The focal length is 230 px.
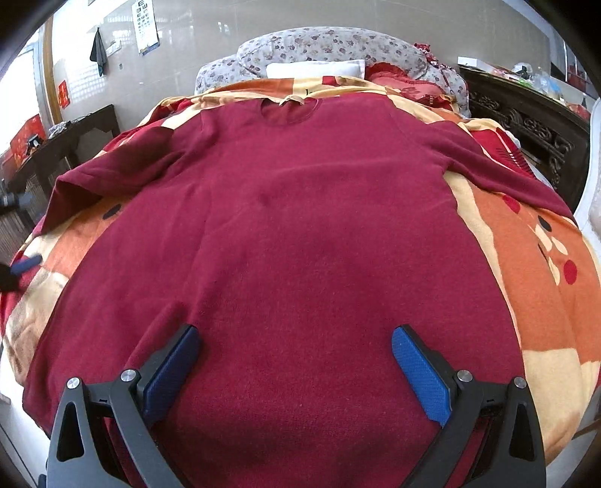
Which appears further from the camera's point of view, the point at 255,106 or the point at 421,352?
the point at 255,106

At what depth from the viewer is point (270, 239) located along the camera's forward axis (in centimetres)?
15.3

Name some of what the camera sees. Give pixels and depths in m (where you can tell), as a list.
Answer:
- dark red long-sleeved shirt [301,225]: 0.160 m
- dark carved cabinet [526,124]
- dark side table [75,135]

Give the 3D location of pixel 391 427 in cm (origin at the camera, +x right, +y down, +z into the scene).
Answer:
(4.1, 7.3, 7.4)

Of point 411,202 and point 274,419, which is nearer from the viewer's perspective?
point 274,419

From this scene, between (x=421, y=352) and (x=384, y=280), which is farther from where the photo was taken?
(x=384, y=280)

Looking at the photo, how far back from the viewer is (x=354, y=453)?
0.229ft

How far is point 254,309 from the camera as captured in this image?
121 millimetres

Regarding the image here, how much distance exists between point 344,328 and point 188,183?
0.225 m

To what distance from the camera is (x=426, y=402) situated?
66mm

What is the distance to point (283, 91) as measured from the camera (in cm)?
51.8

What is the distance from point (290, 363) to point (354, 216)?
4.37 inches

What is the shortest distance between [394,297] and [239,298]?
0.087m

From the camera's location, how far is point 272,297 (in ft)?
0.410

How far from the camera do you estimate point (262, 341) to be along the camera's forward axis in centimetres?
10.9

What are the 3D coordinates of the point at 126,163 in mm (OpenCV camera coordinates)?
(-219, -123, 220)

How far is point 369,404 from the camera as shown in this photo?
0.083 meters

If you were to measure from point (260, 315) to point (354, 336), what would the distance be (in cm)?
5.0
